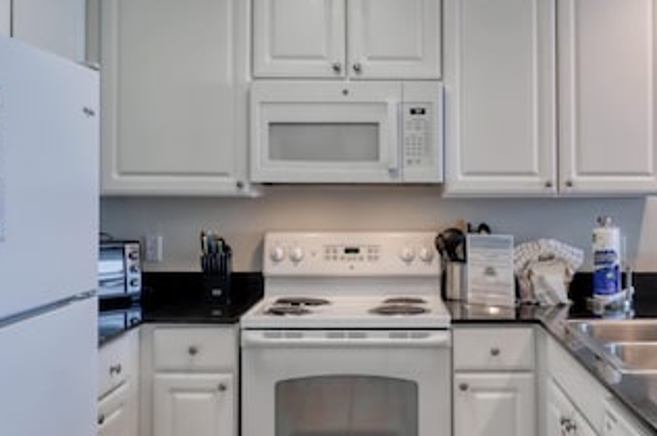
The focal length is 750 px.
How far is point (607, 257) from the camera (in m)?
2.752
